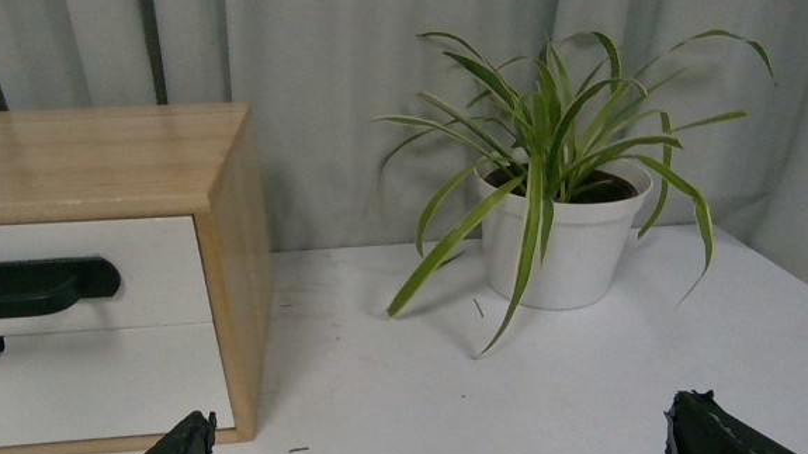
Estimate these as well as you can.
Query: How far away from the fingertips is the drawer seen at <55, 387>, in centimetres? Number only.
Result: 38.8
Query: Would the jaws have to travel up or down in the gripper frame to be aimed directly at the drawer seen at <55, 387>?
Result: down
